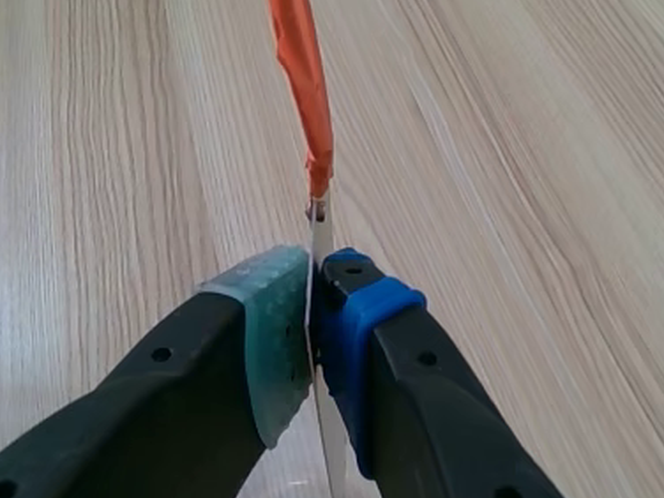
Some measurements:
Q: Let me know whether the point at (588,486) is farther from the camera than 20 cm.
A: yes
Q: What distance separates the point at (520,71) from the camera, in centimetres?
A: 45.7 cm
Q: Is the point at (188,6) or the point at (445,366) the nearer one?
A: the point at (445,366)
